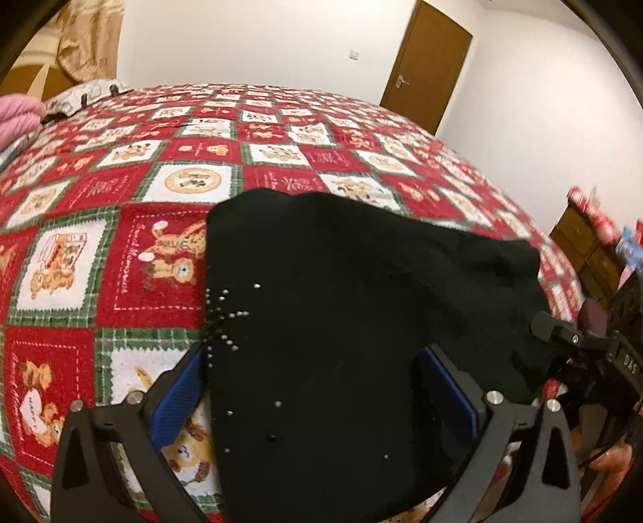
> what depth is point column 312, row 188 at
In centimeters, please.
23.2 centimetres
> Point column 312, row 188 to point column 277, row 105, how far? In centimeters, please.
52.9 centimetres
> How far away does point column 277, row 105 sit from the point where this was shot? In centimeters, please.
57.1 centimetres
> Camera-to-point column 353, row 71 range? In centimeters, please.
173.1 centimetres
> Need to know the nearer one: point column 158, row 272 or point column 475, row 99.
point column 158, row 272
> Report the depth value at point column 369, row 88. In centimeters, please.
190.3 centimetres
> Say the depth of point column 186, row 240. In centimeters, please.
14.1 centimetres
